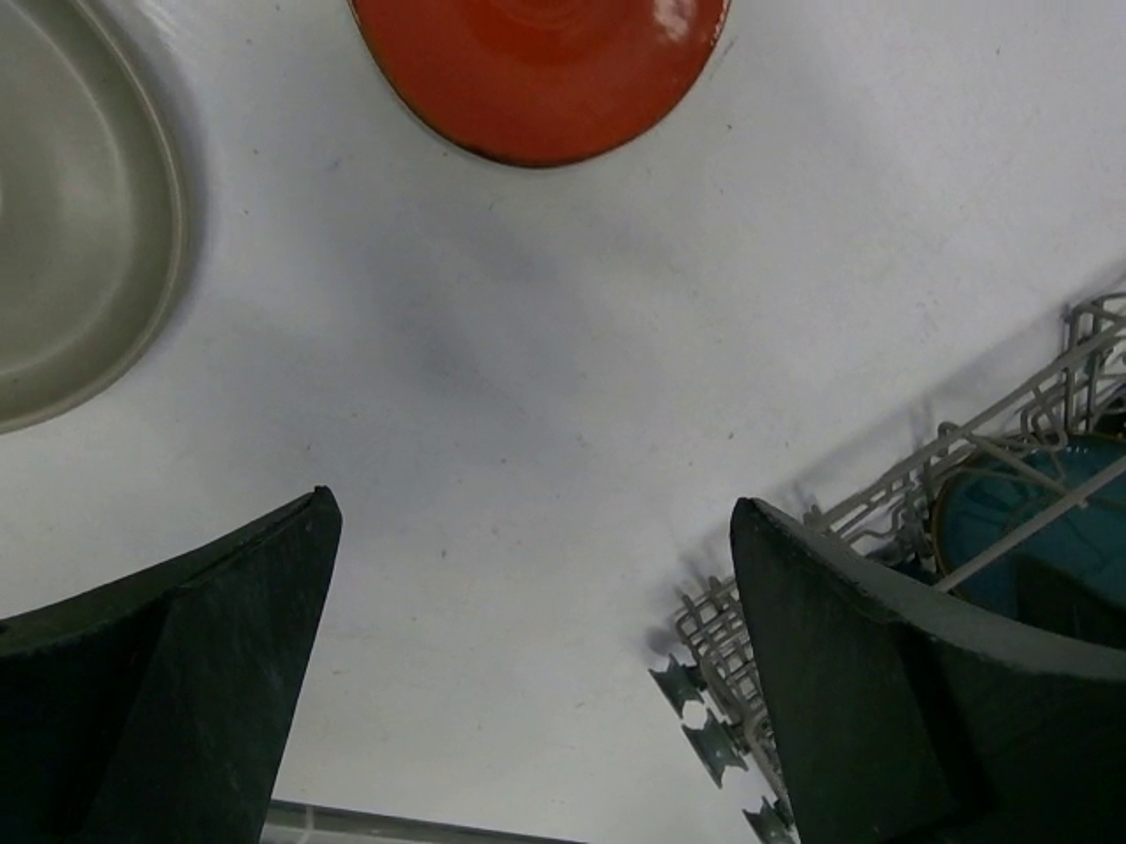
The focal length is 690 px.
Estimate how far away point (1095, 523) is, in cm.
36.6
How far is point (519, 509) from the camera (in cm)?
30.2
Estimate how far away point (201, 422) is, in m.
0.234
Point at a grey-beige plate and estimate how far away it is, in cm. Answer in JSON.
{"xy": [71, 213], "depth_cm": 18.6}
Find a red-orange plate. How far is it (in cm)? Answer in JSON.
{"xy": [537, 71], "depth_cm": 20.2}
